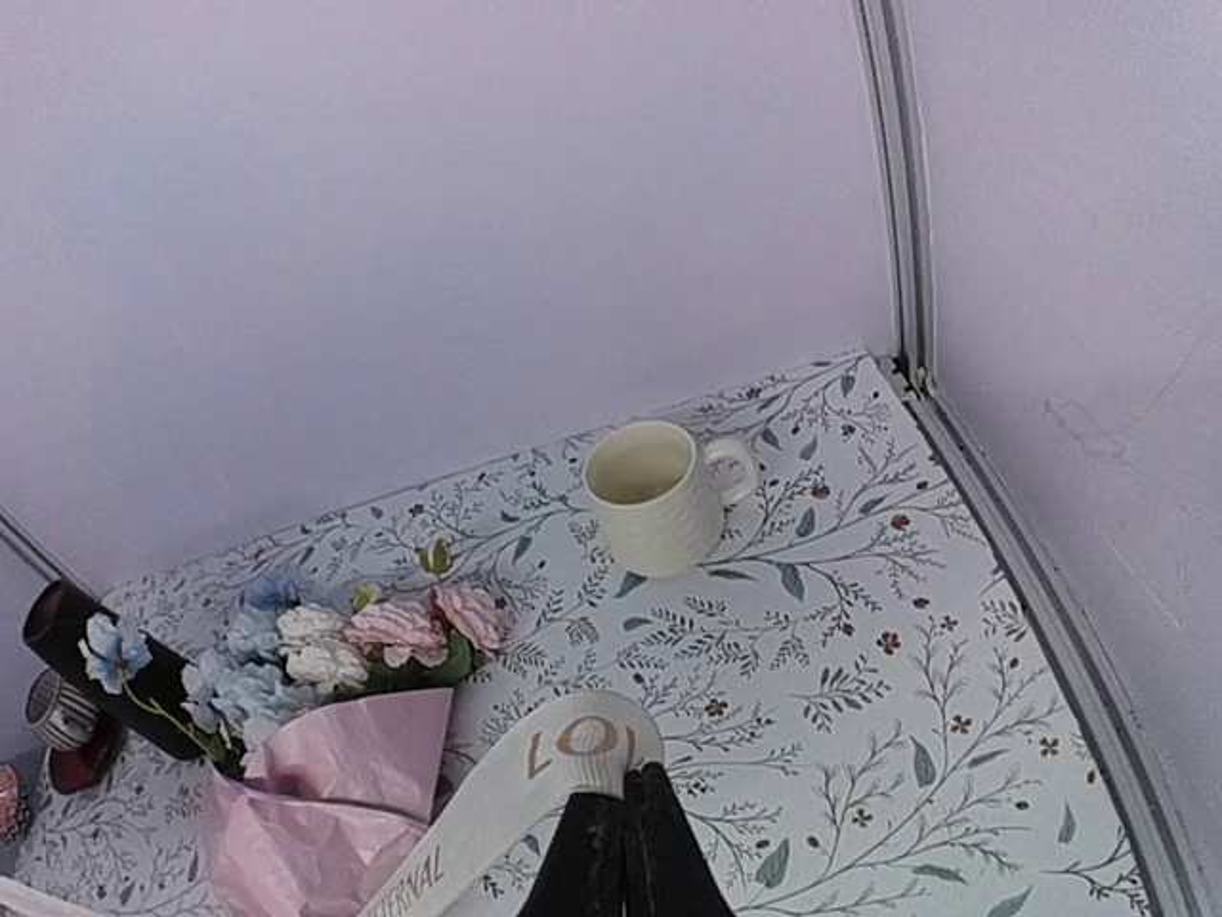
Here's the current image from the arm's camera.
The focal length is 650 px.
the cream mug seen at (663,539) depth: 48.0 cm
object width the cream mug seen at (663,539): 12.7 cm
